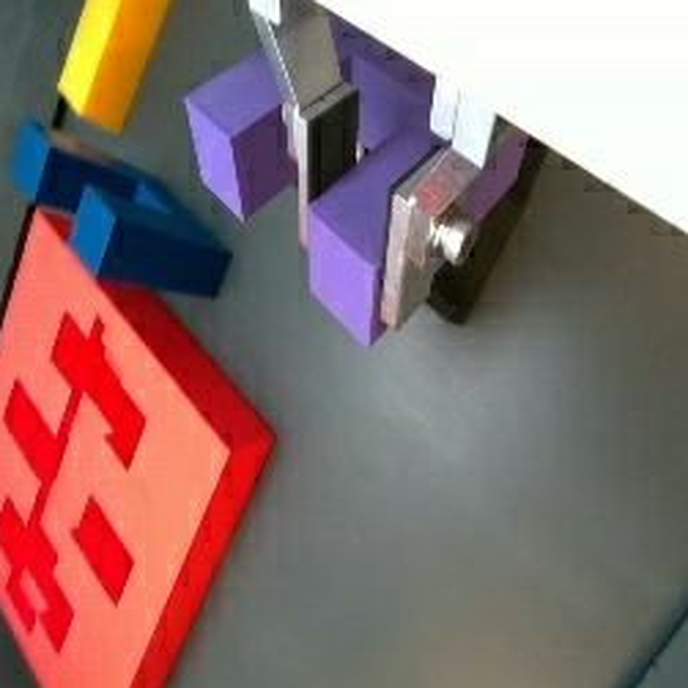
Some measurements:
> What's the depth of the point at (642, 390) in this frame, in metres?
Approximately 0.218 m.
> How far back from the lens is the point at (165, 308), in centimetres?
That's 34.3 cm.
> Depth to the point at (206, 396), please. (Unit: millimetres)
Roughly 286 mm from the viewpoint.
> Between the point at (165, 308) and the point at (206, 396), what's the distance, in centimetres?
9.1 cm or so.
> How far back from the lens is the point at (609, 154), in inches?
The point at (609, 154) sits about 2.6 in away.
